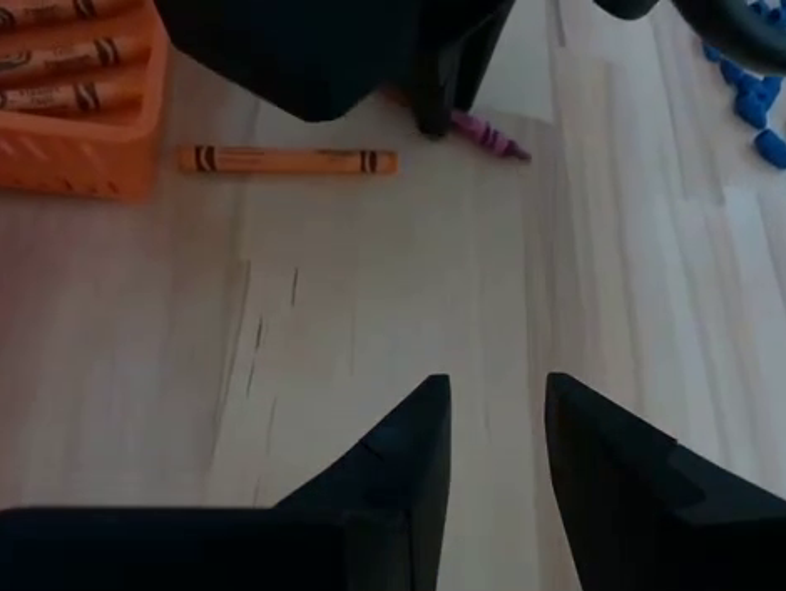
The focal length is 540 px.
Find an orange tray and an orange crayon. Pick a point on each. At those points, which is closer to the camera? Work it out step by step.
Orange tray: pixel (67, 156), depth ≈ 15.8 cm
Orange crayon: pixel (228, 159), depth ≈ 20.1 cm
Comparison: 15.8 < 20.1
Closer to the camera: orange tray
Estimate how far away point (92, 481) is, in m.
0.156
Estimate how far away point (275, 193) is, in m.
0.205
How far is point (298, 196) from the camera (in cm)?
20.8
